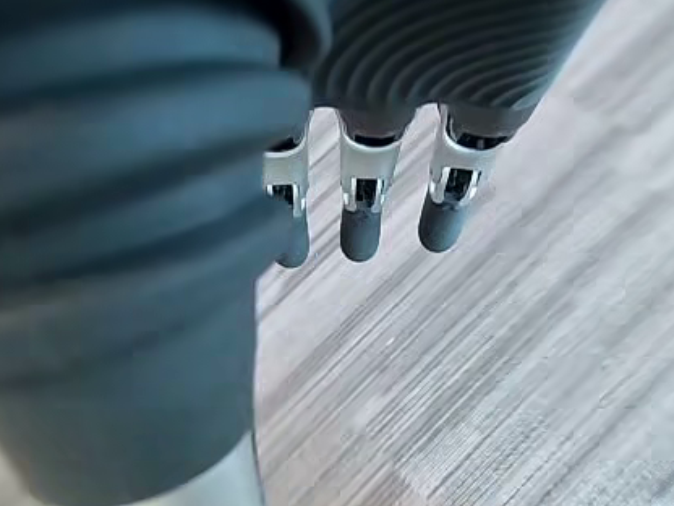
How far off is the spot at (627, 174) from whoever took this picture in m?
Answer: about 0.635 m
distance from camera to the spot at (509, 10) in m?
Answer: about 0.071 m
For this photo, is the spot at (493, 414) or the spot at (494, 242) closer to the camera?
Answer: the spot at (493, 414)
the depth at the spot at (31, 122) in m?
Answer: about 0.046 m
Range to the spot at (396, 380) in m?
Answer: about 0.599 m
